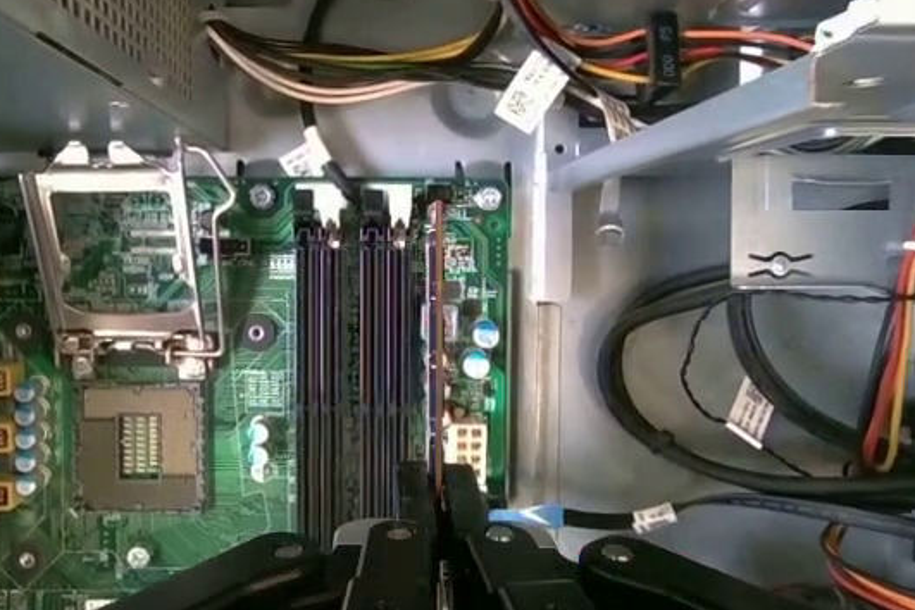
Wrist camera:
Input: depth from camera for the metal drive cage
In cm, please.
Output: I'd estimate 11.4 cm.
Input: The open CPU socket: how wide, in cm?
Output: I'd estimate 3.9 cm.
Input: distance from camera to the open CPU socket, in cm?
Output: Estimated at 21.7 cm.
